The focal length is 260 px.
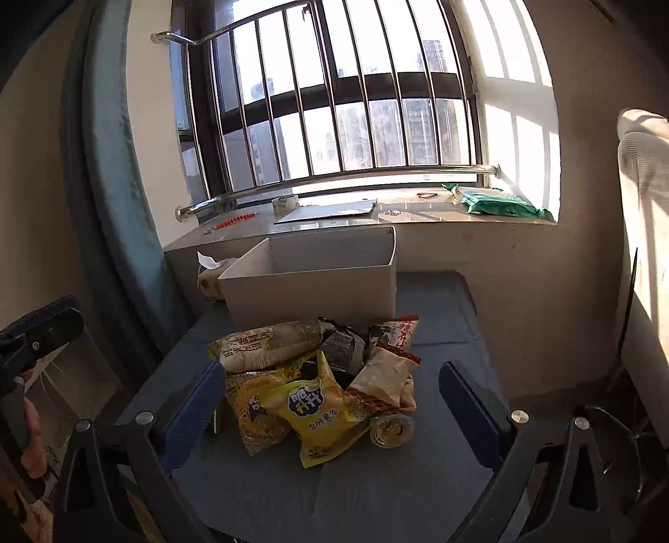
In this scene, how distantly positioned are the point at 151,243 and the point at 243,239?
0.33 meters

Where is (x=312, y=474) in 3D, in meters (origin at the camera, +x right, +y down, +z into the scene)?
(-0.018, 0.195, 0.219)

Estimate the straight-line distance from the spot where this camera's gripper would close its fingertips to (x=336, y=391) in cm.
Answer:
13.5

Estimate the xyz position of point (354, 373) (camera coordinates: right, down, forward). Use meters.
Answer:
(0.031, 0.103, 0.301)

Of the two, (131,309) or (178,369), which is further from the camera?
(131,309)

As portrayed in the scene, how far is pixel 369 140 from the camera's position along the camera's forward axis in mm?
835

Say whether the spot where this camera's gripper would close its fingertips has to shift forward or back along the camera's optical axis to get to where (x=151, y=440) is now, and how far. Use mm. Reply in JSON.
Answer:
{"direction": "back", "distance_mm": 76}

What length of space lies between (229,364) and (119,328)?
723mm

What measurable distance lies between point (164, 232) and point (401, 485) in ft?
3.22

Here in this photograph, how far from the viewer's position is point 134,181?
1.829 feet

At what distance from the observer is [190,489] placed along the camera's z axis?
0.641 feet

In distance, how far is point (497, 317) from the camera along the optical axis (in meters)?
0.60

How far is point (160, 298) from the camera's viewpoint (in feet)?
2.26

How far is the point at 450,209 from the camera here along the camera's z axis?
0.61 metres

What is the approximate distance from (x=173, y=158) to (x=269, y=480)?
3.513ft

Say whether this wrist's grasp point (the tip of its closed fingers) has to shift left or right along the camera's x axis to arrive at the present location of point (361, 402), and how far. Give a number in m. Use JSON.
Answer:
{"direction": "right", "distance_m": 0.032}

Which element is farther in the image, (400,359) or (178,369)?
(178,369)

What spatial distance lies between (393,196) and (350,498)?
33.82 inches

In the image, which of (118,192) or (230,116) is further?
(230,116)

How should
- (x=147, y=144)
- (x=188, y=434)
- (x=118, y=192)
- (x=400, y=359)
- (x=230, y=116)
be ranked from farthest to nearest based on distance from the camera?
(x=230, y=116)
(x=147, y=144)
(x=118, y=192)
(x=400, y=359)
(x=188, y=434)

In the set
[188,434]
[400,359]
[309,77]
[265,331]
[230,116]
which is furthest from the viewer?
[230,116]

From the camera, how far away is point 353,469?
0.22 m

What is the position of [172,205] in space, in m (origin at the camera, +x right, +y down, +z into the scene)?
(-0.601, -0.319, 0.812)

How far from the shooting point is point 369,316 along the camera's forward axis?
39.6 cm

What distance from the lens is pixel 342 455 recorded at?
0.775 feet

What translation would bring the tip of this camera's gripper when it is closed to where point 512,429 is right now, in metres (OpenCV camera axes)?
(0.055, 0.006, -0.074)

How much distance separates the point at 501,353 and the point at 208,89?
1615mm
